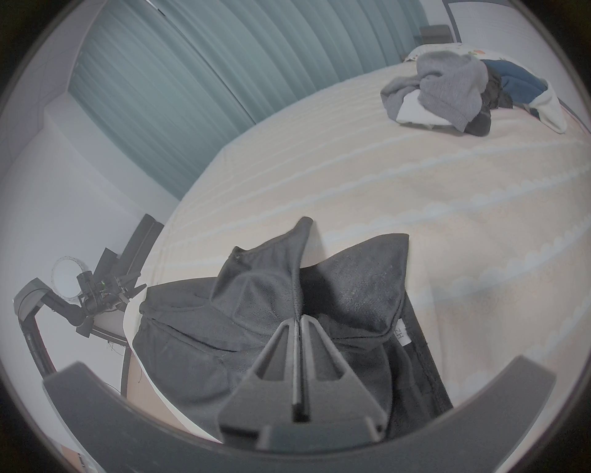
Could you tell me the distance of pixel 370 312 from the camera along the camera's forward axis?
103 mm

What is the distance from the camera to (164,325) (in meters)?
0.225

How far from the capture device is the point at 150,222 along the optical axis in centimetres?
161.4

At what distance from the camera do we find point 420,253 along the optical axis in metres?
0.118

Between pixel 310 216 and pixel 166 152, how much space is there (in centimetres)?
211.6

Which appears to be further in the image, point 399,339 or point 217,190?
point 217,190

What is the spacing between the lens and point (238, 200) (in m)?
0.360

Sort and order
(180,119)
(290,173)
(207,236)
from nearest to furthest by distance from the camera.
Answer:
(290,173)
(207,236)
(180,119)

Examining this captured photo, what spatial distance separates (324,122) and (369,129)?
177mm

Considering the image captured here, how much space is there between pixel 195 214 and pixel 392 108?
625mm

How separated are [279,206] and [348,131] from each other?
0.223 m

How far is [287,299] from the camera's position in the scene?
13.6cm

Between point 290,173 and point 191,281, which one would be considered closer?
point 191,281

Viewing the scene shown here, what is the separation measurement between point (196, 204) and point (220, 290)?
0.514 metres

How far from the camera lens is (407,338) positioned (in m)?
0.087

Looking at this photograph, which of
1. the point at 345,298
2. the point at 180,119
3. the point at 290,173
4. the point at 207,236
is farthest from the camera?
the point at 180,119

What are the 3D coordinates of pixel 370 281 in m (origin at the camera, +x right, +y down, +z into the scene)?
(0.058, 0.034, 0.114)

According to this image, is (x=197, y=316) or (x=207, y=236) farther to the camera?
(x=207, y=236)

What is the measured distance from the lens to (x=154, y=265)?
1.651 feet

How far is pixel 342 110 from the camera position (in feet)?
1.235

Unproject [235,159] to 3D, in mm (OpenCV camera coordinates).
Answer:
(-266, -344, 638)

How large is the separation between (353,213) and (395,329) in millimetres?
127

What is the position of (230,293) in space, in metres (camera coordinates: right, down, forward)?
(-0.080, 0.068, 0.182)
